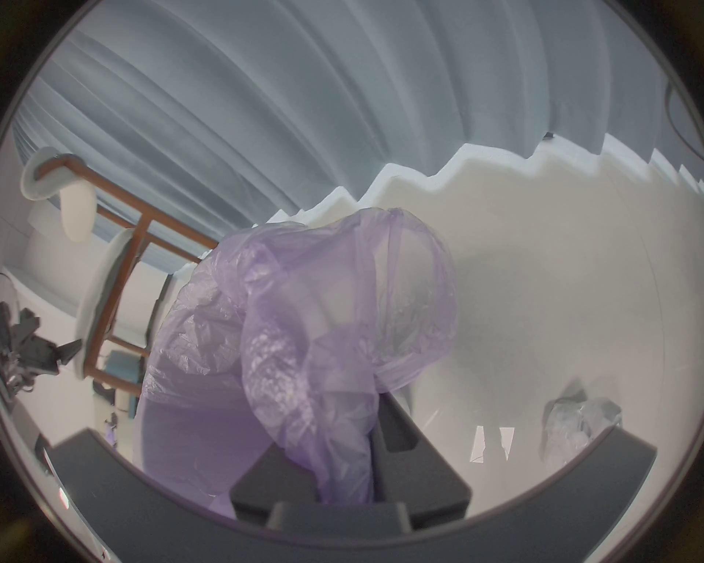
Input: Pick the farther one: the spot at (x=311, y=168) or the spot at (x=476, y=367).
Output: The spot at (x=311, y=168).
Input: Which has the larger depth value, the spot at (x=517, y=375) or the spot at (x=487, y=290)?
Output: The spot at (x=487, y=290).
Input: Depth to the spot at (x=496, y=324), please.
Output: About 22.7 cm.
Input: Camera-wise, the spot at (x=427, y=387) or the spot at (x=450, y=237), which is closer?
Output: The spot at (x=427, y=387).
